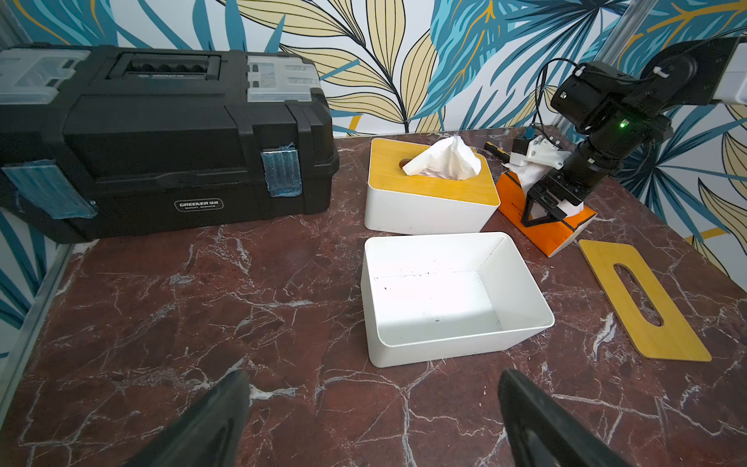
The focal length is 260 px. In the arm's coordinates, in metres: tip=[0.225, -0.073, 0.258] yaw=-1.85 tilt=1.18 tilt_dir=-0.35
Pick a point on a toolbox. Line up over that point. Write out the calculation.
Toolbox: pixel (149, 140)
Spot straight below the gripper: (334, 439)
Gap right in the image ≈ -0.241 m
Gap up in the image ≈ 0.243 m
Image right, in the arm's axes = (cos(yaw), sin(yaw)) = (cos(-1.85), sin(-1.85)) = (-0.276, -0.961)
Image up, in the arm's axes = (-sin(yaw), cos(yaw)) = (0.961, -0.276)
Move = gap right · image right + gap up · image up = -0.241 · (-0.276, -0.961) + 0.243 · (0.961, -0.276) = (0.300, 0.165) m
New position = tip + move = (0.225, -0.073) + (0.300, 0.165) = (0.525, 0.092) m
Length of the move = √(0.300² + 0.165²) = 0.342 m
Lined up to begin with (within 0.02 m)? 0.342 ≥ 0.02, so no
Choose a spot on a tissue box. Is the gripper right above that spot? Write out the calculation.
Tissue box: pixel (418, 205)
Spot straight below the gripper: (334, 439)
Gap right in the image ≈ 0.102 m
Gap up in the image ≈ 0.274 m
Image right, in the arm's axes = (cos(yaw), sin(yaw)) = (cos(-1.85), sin(-1.85)) = (-0.276, -0.961)
Image up, in the arm's axes = (-sin(yaw), cos(yaw)) = (0.961, -0.276)
Move = gap right · image right + gap up · image up = 0.102 · (-0.276, -0.961) + 0.274 · (0.961, -0.276) = (0.235, -0.174) m
New position = tip + move = (0.225, -0.073) + (0.235, -0.174) = (0.460, -0.247) m
Length of the move = √(0.235² + (-0.174)²) = 0.292 m
Lined up (within 0.02 m)? 0.292 ≥ 0.02, so no
